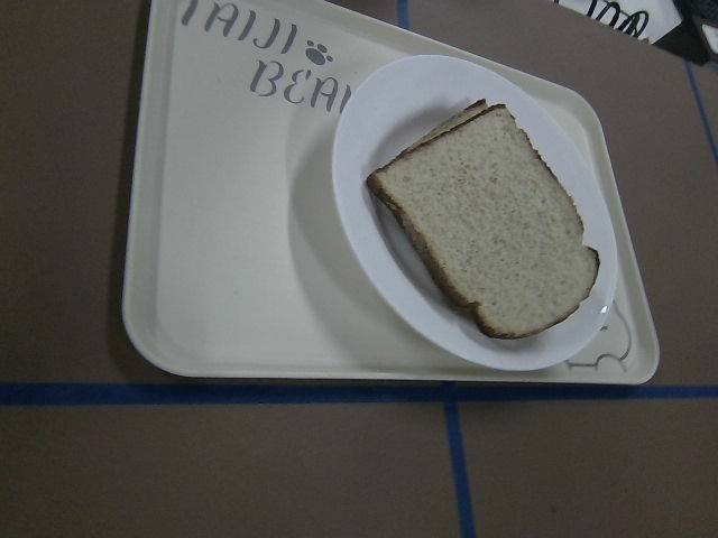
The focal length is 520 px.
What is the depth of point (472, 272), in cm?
32.2
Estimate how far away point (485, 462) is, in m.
0.308
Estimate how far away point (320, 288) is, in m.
0.300
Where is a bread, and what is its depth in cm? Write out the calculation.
Pixel: (485, 212)
Edge pixels: (430, 136), (559, 321)
Span in the image = √((559 − 430)² + (321 − 136)²) = 226 px
Physical span ≈ 14.9 cm
Distance from the camera = focal length × physical span / span in the image = 520 × 14.9 / 226 = 34.3 cm
